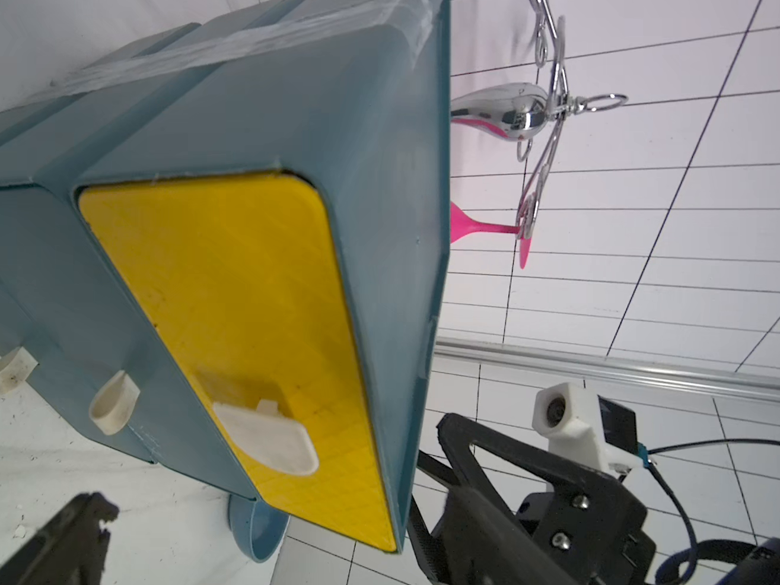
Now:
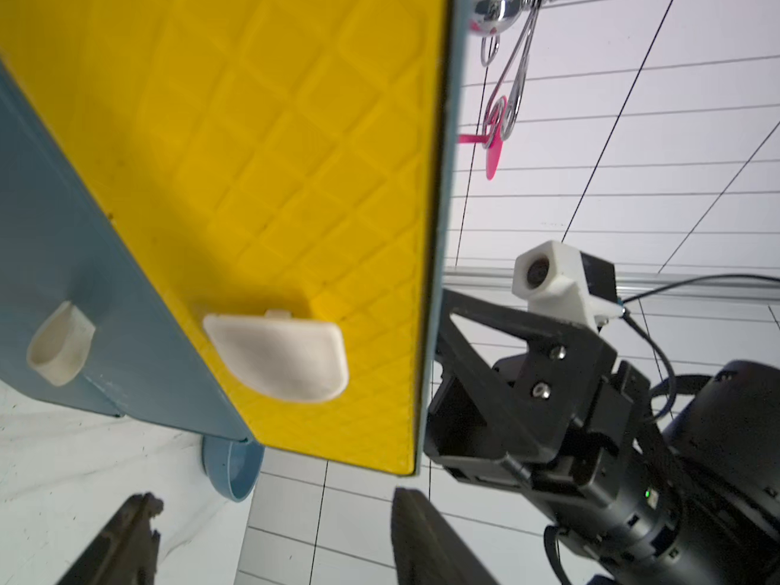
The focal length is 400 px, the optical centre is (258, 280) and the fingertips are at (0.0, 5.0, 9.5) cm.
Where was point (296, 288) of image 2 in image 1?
[278, 386]
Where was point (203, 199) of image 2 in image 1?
[213, 325]
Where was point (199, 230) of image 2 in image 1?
[211, 342]
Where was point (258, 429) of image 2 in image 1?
[263, 490]
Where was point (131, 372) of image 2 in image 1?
[165, 428]
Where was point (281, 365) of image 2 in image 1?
[268, 444]
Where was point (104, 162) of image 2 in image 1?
[153, 297]
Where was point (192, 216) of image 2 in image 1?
[206, 334]
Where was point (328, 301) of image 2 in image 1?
[302, 399]
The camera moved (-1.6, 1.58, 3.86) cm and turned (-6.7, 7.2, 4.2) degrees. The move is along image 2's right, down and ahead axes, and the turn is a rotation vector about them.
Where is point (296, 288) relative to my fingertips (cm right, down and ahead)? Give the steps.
Same point in image 1: (278, 386)
Lens distortion: small
Without the rotation = (278, 386) rotated by (6.7, -7.2, -4.2) degrees = (234, 337)
Disparity in x = 234 - 296 = -62 px
Pixels from centre = 234 - 258 = -24 px
Depth = (focal length × move right - pixels from centre × move ahead) / disparity = (400 × (-1.6) - (-24) × 3.86) / (-62) = (-640 - (-92.64)) / (-62) = -547.36 / (-62) = 8.8 cm
Right of the camera = (x - centre x) × depth / focal length = (296 - 258) × 8.8 / 400 = 0.8 cm
Down from the camera = (y - centre y) × depth / focal length = (288 - 280) × 8.8 / 400 = 0.2 cm
Offset = (right, down, depth) - fingertips = (0.8, 0.2, 8.8) - (0.0, 5.0, 9.5) = (0.8, -4.8, -0.7) cm
Would closing now pinch that exact spot? no
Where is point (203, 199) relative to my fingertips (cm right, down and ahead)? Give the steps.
Same point in image 1: (213, 325)
Lens distortion: small, but non-square pixels can throw off triangulation
Estimated depth ≈ 7.6 cm
Right of the camera = (x - centre x) × depth / focal length = (203 - 258) × 7.6 / 400 = -1.0 cm
Down from the camera = (y - centre y) × depth / focal length = (199 - 280) × 7.6 / 400 = -1.5 cm
Offset = (right, down, depth) - fingertips = (-1.0, -1.5, 7.6) - (0.0, 5.0, 9.5) = (-1.0, -6.5, -1.9) cm
Would closing now pinch that exact spot? no
